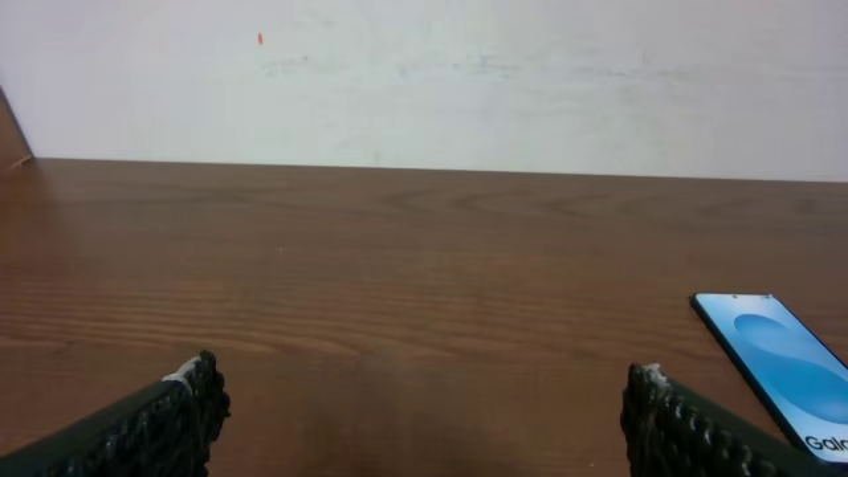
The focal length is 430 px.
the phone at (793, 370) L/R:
right
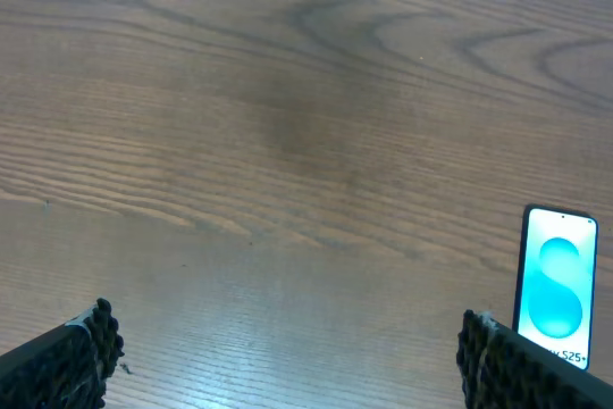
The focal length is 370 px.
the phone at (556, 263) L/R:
right
